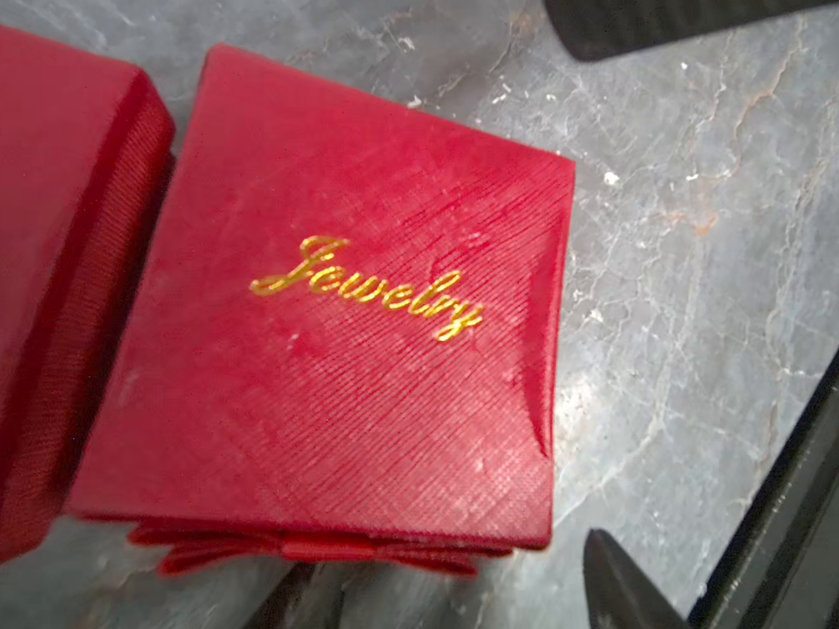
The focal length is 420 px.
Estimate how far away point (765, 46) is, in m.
0.204
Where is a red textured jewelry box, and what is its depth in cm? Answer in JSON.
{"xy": [329, 406], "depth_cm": 7.9}
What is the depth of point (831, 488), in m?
0.160
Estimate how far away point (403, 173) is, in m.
0.093
